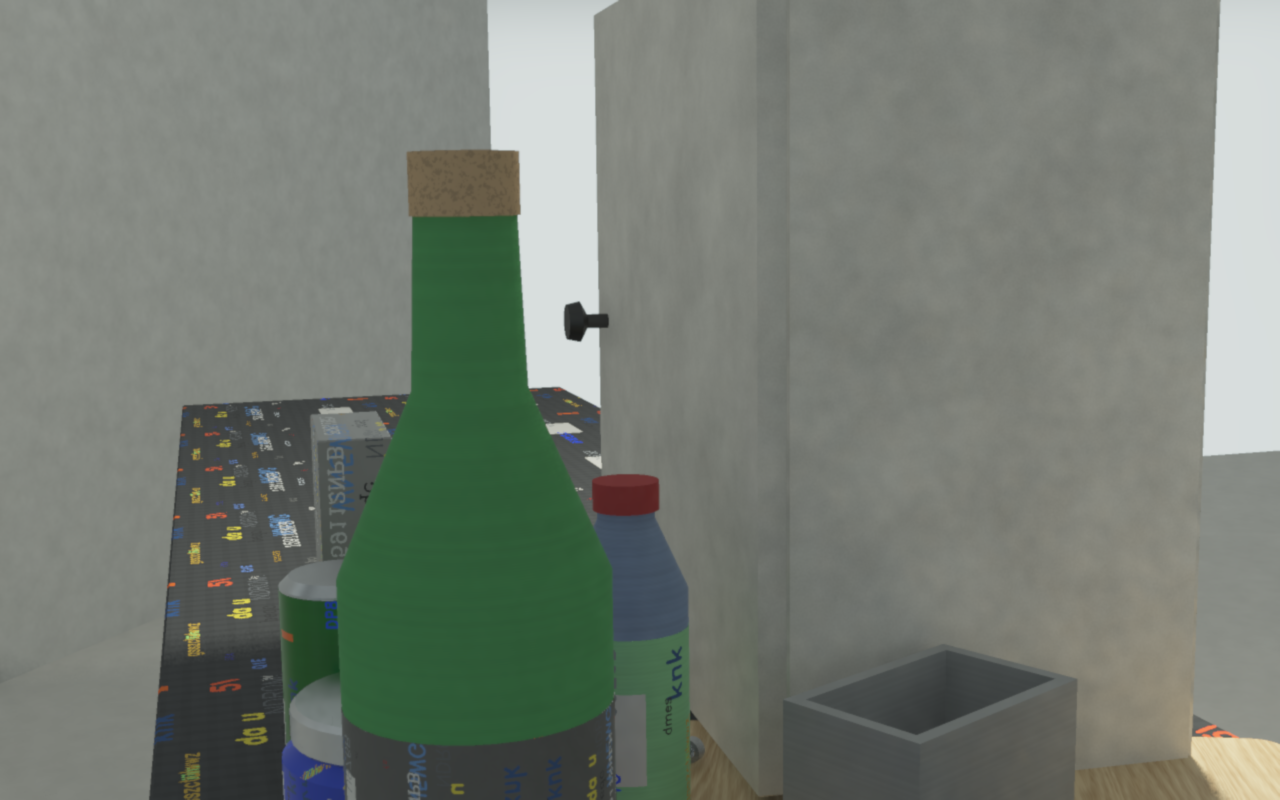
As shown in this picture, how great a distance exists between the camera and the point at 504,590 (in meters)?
0.377

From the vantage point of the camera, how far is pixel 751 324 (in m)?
0.687

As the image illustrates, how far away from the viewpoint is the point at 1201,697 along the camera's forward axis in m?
3.184

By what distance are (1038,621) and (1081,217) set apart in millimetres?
197

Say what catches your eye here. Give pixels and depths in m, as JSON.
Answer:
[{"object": "bottle", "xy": [646, 641], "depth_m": 0.644}]

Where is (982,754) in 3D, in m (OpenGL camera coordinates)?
(0.142, -0.147, -0.614)

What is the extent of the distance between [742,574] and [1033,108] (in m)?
0.259

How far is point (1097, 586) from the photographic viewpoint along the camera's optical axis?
2.404 feet

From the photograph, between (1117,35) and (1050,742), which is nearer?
(1050,742)

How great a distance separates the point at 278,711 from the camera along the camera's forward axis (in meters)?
0.845

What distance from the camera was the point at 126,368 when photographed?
374.7 centimetres

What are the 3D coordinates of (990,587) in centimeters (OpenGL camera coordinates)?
(17.0, -9.1, -71.9)

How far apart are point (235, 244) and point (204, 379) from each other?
39.9 centimetres

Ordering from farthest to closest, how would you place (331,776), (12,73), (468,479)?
1. (12,73)
2. (331,776)
3. (468,479)

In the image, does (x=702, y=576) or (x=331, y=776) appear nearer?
(x=331, y=776)

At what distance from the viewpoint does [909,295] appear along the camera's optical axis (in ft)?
2.263

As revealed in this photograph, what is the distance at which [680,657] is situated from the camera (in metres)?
0.657

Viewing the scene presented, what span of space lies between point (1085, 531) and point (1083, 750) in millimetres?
112
